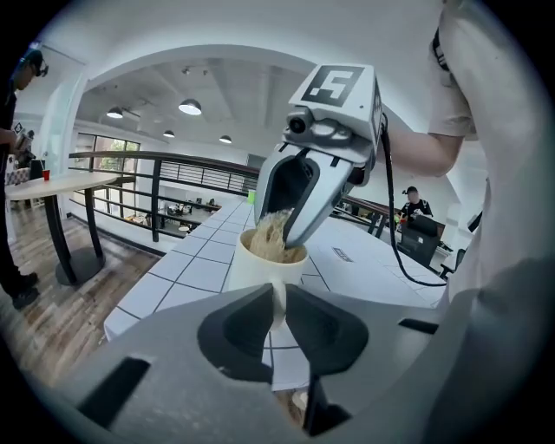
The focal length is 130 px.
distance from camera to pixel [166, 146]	4.89 m
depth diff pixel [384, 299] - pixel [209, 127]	-4.85 m
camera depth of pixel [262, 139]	5.92 m
